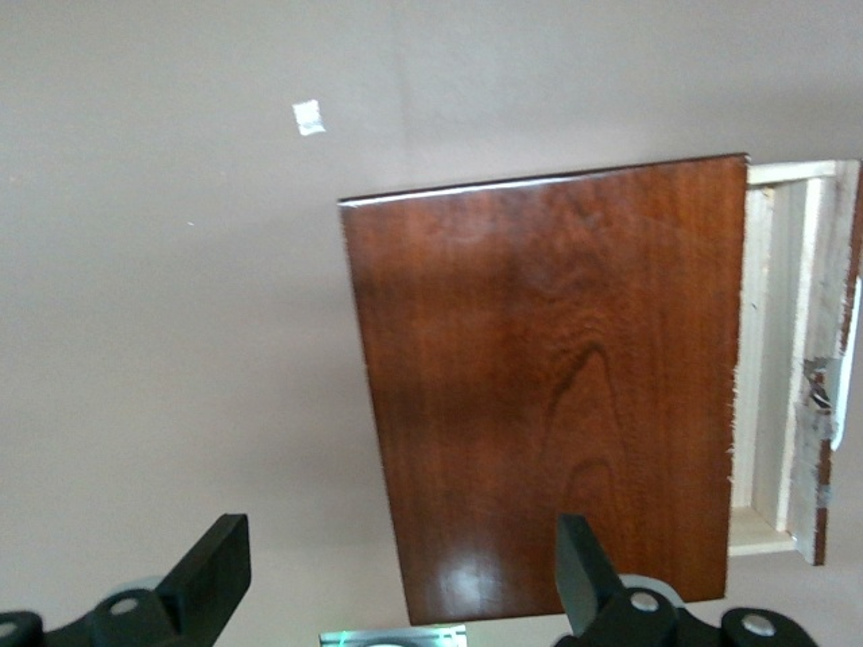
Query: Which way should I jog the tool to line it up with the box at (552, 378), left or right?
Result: right
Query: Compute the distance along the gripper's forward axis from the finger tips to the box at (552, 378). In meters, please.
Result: 0.198 meters
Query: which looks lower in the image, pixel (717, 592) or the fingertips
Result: pixel (717, 592)
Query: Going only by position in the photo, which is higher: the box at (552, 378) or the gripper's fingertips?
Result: the box at (552, 378)
